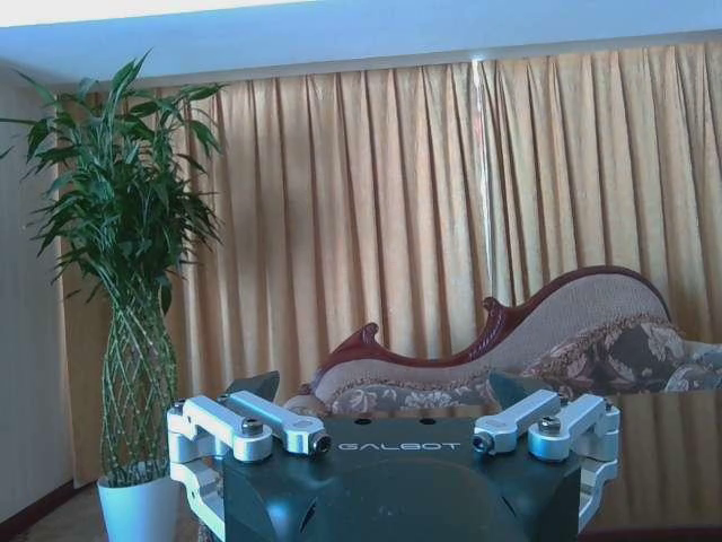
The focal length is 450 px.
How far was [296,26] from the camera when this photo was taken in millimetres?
2034

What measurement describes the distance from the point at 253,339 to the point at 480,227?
4.864 ft

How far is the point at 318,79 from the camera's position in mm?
2655

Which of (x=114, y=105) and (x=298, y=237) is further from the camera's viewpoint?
(x=298, y=237)

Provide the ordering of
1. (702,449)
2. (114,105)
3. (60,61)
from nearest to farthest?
1. (702,449)
2. (114,105)
3. (60,61)

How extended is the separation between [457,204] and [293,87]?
1203 millimetres

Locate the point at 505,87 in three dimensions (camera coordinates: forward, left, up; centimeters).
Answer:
(265.7, -85.8, 113.8)

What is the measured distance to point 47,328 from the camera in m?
2.48

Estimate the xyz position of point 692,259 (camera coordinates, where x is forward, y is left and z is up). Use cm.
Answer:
(258.0, -192.5, 10.4)

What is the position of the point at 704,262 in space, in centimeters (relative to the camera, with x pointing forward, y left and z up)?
(257.9, -199.7, 8.4)

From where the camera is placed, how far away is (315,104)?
104.39 inches

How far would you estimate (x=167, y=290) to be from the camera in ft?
6.91

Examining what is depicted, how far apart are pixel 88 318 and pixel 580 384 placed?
264.2cm

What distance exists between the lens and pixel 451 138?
8.591 ft

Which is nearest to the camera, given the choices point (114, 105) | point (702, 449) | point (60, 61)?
point (702, 449)

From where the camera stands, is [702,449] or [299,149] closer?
[702,449]

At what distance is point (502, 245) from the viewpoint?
2593mm

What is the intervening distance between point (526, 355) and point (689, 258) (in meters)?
1.42

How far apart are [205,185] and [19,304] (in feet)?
3.76

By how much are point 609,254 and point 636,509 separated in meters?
2.49

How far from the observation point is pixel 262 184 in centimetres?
264.1

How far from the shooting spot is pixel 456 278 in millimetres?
2578

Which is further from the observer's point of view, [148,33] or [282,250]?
[282,250]
